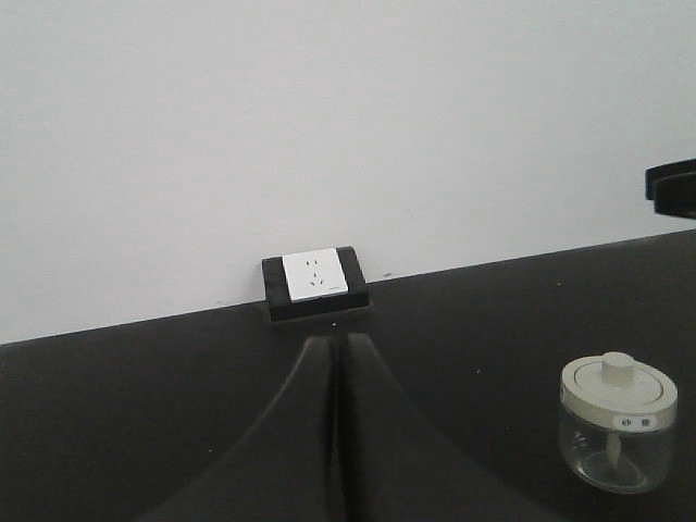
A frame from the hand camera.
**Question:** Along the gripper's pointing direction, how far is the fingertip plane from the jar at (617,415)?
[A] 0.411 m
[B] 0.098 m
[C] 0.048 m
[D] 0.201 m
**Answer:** D

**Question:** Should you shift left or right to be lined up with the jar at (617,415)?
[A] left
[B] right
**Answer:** B

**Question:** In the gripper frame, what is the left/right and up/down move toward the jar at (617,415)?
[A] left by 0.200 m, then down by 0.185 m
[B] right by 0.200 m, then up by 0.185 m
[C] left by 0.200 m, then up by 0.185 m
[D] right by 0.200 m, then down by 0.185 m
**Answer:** D

